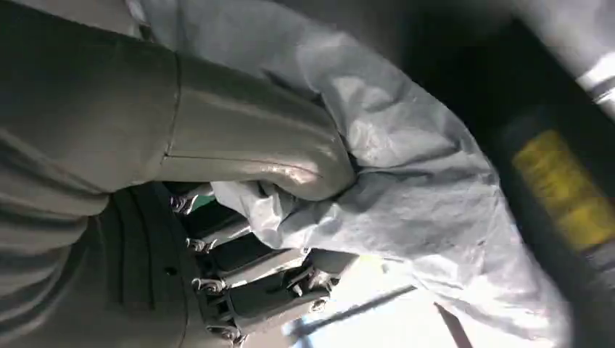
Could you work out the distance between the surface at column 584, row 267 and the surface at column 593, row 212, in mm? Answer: 46
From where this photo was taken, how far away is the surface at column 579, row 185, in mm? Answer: 262
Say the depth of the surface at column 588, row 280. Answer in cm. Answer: 25.1
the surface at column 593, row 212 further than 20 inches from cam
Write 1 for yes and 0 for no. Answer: 0
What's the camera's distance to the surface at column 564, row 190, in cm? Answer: 26.7
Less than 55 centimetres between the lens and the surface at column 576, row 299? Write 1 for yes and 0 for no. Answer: 1
